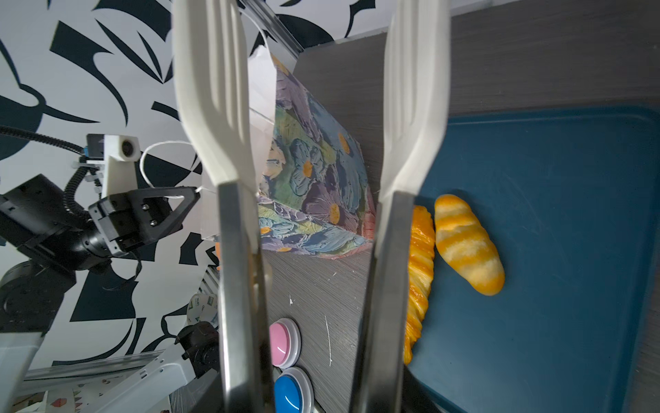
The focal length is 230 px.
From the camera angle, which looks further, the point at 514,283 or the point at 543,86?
the point at 543,86

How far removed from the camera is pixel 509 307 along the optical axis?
27.9cm

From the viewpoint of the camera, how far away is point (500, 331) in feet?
0.917

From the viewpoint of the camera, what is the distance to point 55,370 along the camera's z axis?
57.1cm

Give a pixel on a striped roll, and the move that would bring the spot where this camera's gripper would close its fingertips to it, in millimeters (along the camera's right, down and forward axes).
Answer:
[468, 246], offset (194, -6, 196)

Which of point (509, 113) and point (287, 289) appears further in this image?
point (287, 289)

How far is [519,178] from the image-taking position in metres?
0.302

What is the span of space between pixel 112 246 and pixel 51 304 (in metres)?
0.112

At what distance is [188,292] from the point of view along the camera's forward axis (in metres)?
0.759

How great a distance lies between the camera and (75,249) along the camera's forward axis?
0.999 ft

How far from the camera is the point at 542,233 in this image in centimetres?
27.6

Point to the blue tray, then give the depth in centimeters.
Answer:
(554, 214), 27.4 centimeters

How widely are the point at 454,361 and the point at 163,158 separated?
2.402 ft

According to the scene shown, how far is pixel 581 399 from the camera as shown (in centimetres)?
23.1

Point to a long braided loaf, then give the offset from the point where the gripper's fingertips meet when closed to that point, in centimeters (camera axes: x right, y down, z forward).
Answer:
(420,257), offset (14.8, 1.3, 22.9)

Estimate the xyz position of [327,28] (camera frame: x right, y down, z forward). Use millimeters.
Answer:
(34, -465, 637)

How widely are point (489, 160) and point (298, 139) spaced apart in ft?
0.906

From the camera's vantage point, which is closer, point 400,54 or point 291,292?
point 400,54

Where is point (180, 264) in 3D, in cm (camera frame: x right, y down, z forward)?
(-41.4, 15.9, 71.7)

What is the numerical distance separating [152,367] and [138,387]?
0.031m
